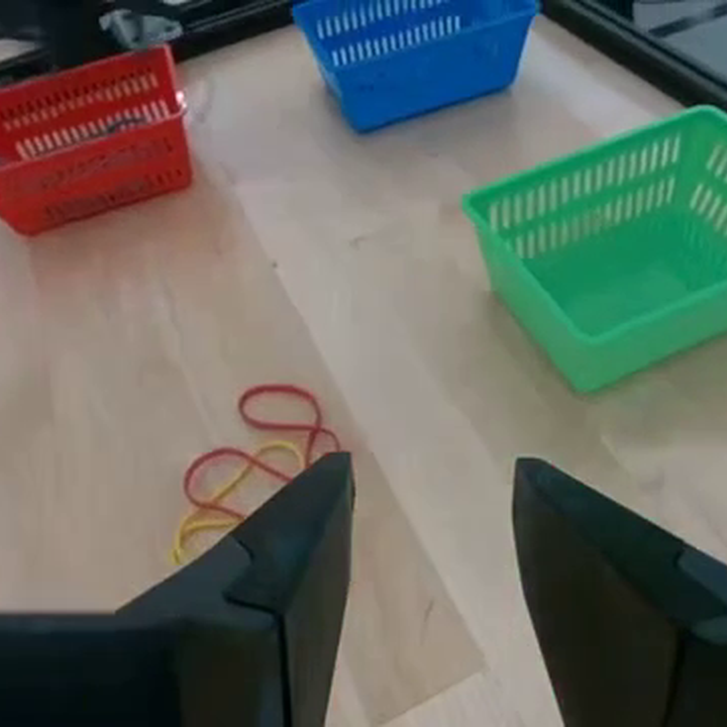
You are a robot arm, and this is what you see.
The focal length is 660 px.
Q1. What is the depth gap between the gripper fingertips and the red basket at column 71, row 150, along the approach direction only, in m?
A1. 0.328 m.

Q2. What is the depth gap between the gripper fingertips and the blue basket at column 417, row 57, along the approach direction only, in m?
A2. 0.382 m.

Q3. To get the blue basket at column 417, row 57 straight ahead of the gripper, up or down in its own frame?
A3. Shift up.

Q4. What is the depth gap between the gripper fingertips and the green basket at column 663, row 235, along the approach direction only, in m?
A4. 0.277 m.

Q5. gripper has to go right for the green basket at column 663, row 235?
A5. yep

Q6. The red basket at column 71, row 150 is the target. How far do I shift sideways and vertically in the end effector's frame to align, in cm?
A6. It's 20.0 cm left and 4.0 cm up in the gripper's frame.

